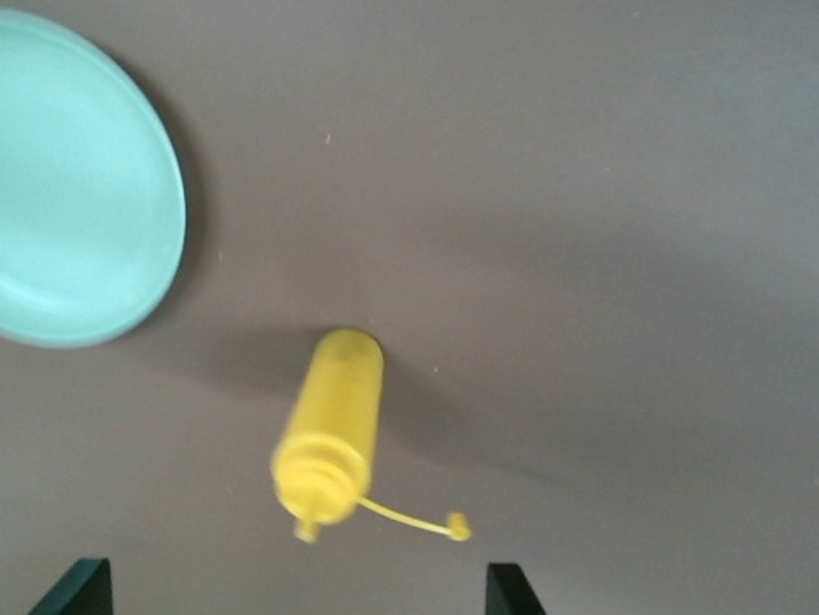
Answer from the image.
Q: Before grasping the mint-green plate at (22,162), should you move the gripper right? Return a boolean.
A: false
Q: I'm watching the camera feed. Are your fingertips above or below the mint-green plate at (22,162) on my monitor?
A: below
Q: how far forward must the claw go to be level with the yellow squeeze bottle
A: approximately 14.1 centimetres
